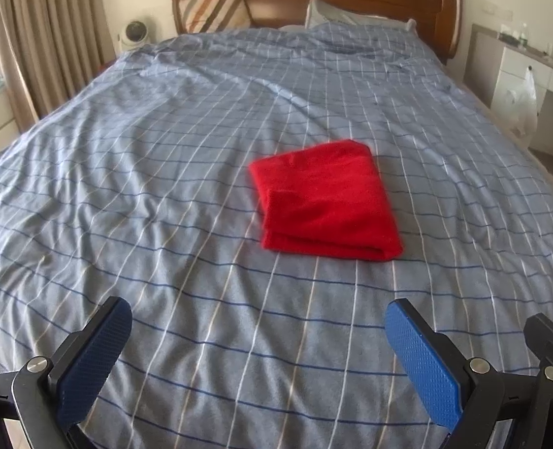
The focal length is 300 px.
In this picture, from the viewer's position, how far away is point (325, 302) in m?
0.328

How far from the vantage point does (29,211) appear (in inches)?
16.22

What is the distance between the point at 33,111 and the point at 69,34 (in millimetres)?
650

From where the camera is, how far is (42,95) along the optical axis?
4.526ft

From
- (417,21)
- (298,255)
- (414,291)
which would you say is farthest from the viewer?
(417,21)

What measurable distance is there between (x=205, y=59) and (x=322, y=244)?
39.33 inches

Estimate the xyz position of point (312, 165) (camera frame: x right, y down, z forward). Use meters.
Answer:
(0.061, -0.097, 0.500)

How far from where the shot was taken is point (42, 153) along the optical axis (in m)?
0.560

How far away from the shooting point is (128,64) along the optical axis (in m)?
1.018

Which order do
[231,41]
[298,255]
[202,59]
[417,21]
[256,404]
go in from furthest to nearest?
[417,21] > [231,41] > [202,59] > [298,255] > [256,404]

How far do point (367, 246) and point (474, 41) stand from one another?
6.684 feet

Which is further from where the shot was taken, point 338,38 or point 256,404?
point 338,38

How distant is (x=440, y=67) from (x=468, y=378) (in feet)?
4.912

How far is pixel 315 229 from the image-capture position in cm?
36.6

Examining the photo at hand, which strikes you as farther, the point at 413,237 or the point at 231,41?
the point at 231,41

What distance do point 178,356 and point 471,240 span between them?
1.425ft

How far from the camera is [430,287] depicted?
0.337m

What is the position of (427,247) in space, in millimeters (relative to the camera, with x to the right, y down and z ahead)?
(212, 33, 389)

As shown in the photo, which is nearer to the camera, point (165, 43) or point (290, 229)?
point (290, 229)

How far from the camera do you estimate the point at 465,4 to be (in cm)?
129.7

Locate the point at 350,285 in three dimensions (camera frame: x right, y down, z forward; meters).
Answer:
(0.086, 0.072, 0.342)

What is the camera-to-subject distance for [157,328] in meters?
0.299

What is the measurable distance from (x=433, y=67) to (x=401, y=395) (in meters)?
1.314
